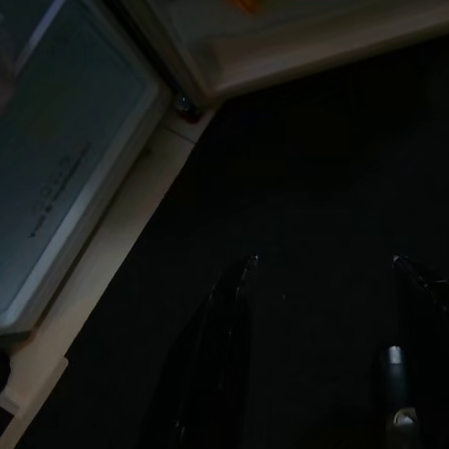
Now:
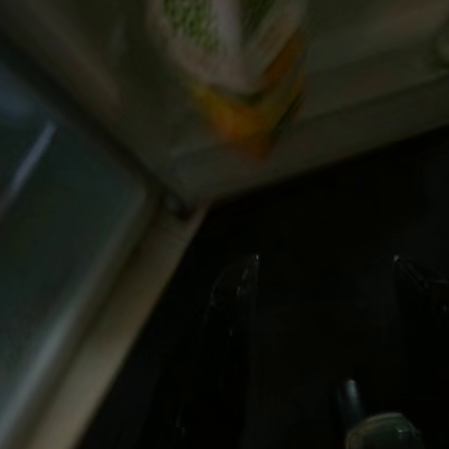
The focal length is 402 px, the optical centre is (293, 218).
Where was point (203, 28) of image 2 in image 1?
out of view
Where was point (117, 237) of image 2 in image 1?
[129, 130]
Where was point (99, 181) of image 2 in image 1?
[111, 66]
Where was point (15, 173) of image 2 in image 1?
[31, 33]
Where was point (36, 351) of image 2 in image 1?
[56, 226]
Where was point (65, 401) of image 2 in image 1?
[83, 282]
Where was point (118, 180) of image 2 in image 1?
[129, 70]
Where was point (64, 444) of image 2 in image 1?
[82, 318]
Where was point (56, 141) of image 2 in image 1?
[68, 8]
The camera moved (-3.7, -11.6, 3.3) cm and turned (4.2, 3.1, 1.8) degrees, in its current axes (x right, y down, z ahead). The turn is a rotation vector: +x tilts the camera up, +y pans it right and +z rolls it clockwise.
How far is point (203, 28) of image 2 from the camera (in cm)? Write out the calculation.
Match in image 1: out of view, so can't triangulate
Depth by eye ≈ 21.6 cm
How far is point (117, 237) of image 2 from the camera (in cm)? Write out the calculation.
Match in image 1: (129, 130)
Lens distortion: small
Without the rotation = (129, 130) rotated by (-4.2, -3.1, -1.8) degrees = (103, 164)
Shift in y = 164 - 237 = -73 px
Pixels from centre = 164 - 218 = -54 px
Depth = (focal length × move down - pixels from centre × move ahead) / shift = (402 × (-11.6) - (-54) × 3.3) / (-73) = (-4663.2 - (-178.2)) / (-73) = -4485 / (-73) = 61.4 cm
